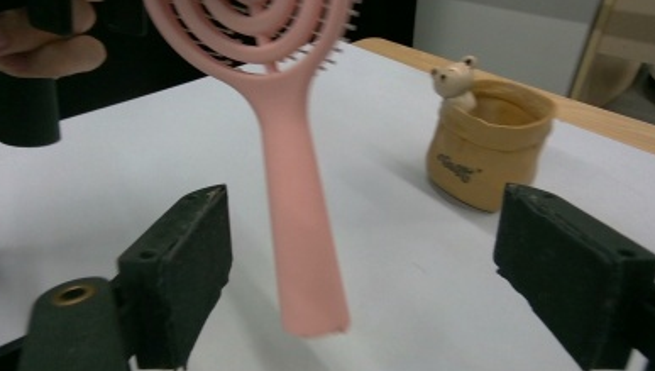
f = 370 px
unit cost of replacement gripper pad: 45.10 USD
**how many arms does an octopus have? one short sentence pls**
An octopus has eight arms.

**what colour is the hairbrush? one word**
Pink

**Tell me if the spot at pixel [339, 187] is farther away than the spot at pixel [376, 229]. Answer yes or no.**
Yes

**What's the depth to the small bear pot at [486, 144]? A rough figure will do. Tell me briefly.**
Somewhere near 10 inches.

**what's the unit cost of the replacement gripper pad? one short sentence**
The replacement gripper pad costs 45.10 USD per unit.

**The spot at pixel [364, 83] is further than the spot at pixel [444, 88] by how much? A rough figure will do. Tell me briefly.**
About 9 inches.

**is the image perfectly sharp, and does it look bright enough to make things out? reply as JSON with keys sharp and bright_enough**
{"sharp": false, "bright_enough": true}

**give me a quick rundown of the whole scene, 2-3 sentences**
A hairbrush hangs handle-down over a white tabletop, between the two dark jaws of a gripper. Behind it to the right is a small pot with a bear figure on its rim. Some fingers and a dark object show at the upper left.

